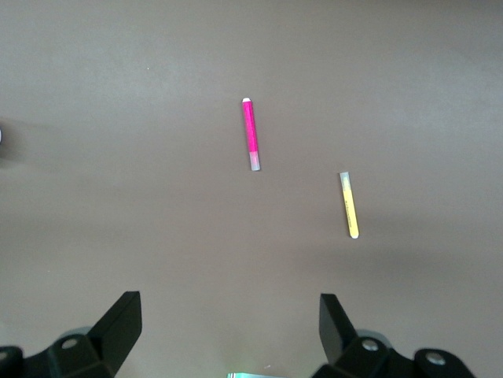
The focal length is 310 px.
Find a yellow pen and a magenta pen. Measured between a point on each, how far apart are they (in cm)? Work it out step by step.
Yellow pen: at (344, 175), depth ≈ 57.8 cm
Magenta pen: at (247, 102), depth ≈ 55.5 cm
Gap in the image plane ≈ 22.6 cm
Depth gap = 57.8 - 55.5 = 2.3 cm
Straight-line distance = √(gap in the image plane² + depth gap²) = √(22.6² + 2.3²) = 22.7 cm
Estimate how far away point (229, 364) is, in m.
0.661
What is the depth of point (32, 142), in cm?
58.5
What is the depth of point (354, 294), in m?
0.622
